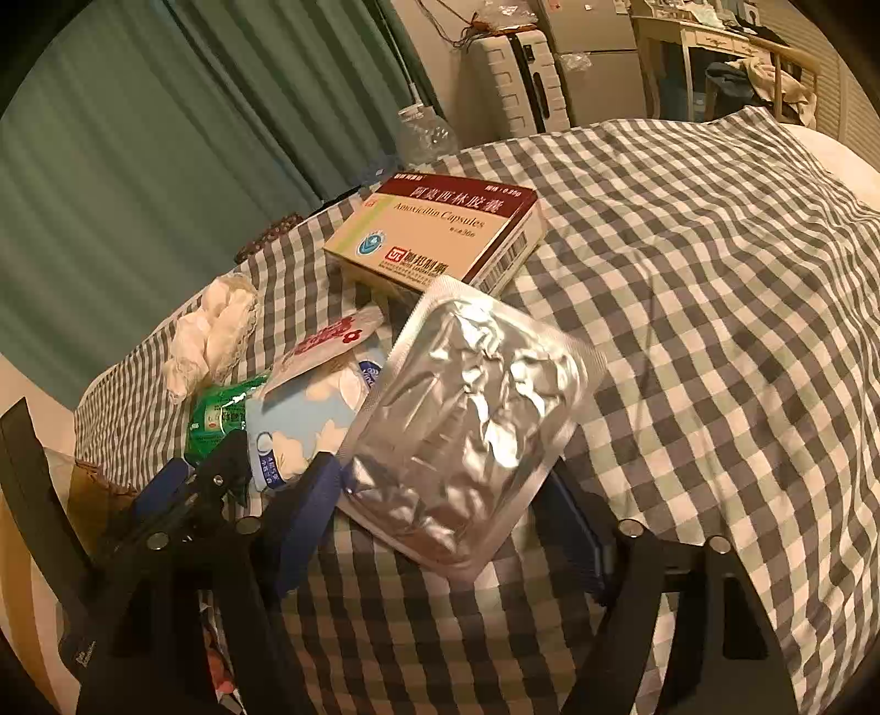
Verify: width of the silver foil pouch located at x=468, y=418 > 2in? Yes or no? Yes.
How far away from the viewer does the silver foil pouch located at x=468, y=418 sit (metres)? 0.105m.
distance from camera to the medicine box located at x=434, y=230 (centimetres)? 14.9cm.
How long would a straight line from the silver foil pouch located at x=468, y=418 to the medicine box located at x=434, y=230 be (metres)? 0.092m.
